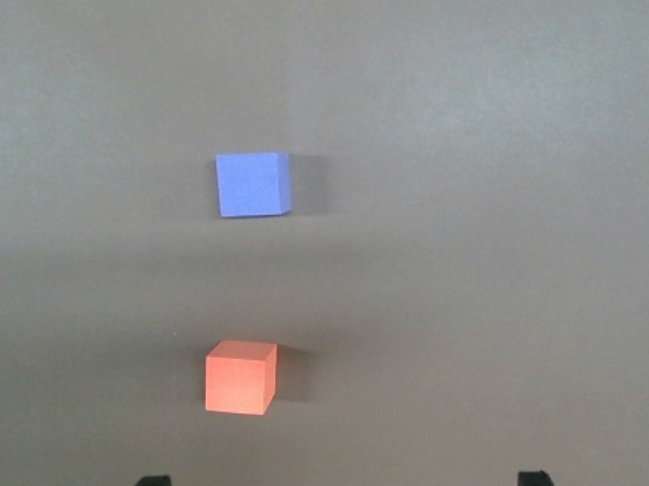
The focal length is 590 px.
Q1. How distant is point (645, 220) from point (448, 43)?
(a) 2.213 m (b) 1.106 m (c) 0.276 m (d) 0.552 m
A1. (c) 0.276 m

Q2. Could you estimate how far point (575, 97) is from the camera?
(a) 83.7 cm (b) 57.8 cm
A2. (b) 57.8 cm

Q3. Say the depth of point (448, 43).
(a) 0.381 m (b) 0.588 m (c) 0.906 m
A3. (b) 0.588 m

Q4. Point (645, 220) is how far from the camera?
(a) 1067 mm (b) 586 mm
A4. (b) 586 mm

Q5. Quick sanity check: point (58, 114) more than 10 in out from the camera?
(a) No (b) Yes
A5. (b) Yes

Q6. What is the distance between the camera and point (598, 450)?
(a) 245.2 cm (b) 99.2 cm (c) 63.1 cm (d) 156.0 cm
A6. (c) 63.1 cm

